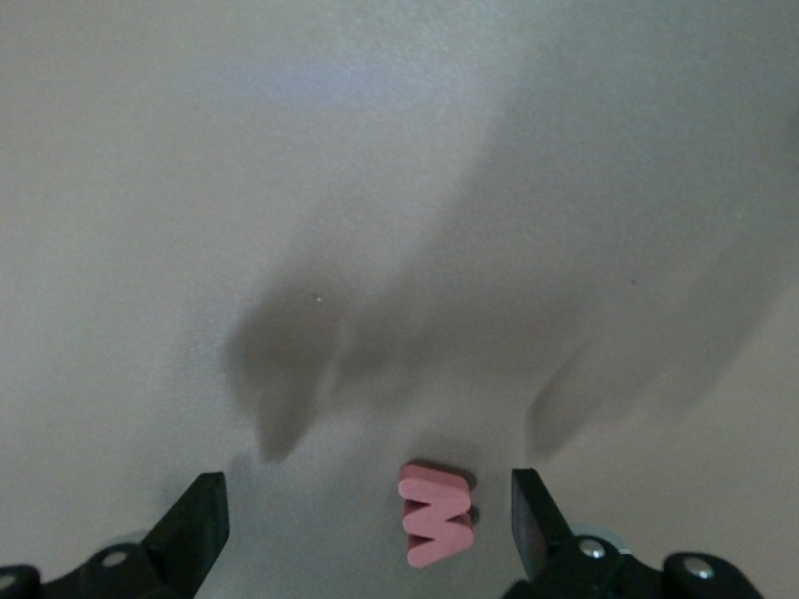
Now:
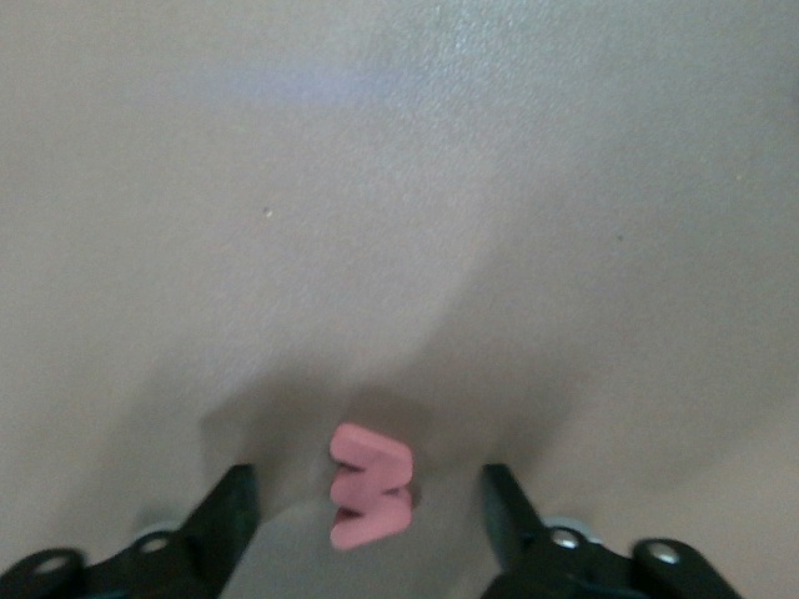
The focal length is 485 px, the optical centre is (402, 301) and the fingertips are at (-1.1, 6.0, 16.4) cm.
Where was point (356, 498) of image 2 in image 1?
[425, 526]
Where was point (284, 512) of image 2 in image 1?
[363, 540]
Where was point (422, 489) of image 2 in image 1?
[479, 511]
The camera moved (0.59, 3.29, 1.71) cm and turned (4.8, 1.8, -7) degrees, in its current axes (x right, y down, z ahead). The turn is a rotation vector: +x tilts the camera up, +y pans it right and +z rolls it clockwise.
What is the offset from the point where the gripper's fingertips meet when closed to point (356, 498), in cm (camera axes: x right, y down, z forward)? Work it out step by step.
In image 1: (425, 526)
Lens distortion: small
With the camera's turn undone = (425, 526) rotated by (-4.8, -1.8, 7) degrees = (379, 578)
Shift in y = 578 - 498 = 80 px
Pixels from centre = 578 - 301 = 277 px
Depth = (focal length × move down - pixels from centre × move ahead) / shift = (485 × 3.29 - 277 × 1.71) / 80 = (1595.65 - 473.67) / 80 = 1121.98 / 80 = 14.0 cm
Right of the camera = (x - centre x) × depth / focal length = (356 - 402) × 14.0 / 485 = -1.3 cm
Down from the camera = (y - centre y) × depth / focal length = (498 - 301) × 14.0 / 485 = 5.7 cm
Offset = (right, down, depth) - fingertips = (-1.3, 5.7, 14.0) - (-1.1, 6.0, 16.4) = (-0.2, -0.3, -2.4) cm
Would closing now pinch that exact spot? yes
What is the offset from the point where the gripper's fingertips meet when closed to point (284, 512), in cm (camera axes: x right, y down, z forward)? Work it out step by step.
In image 1: (363, 540)
Lens distortion: small
With the camera's turn undone = (363, 540) rotated by (-4.8, -1.8, 7) degrees = (313, 586)
Shift in y = 586 - 512 = 74 px
Pixels from centre = 586 - 301 = 285 px
Depth = (focal length × move down - pixels from centre × move ahead) / shift = (485 × 3.29 - 285 × 1.71) / 74 = (1595.65 - 487.35) / 74 = 1108.3 / 74 = 15.0 cm
Right of the camera = (x - centre x) × depth / focal length = (284 - 402) × 15.0 / 485 = -3.6 cm
Down from the camera = (y - centre y) × depth / focal length = (512 - 301) × 15.0 / 485 = 6.5 cm
Offset = (right, down, depth) - fingertips = (-3.6, 6.5, 15.0) - (-1.1, 6.0, 16.4) = (-2.5, 0.5, -1.4) cm
Would closing now pinch that exact spot? maybe
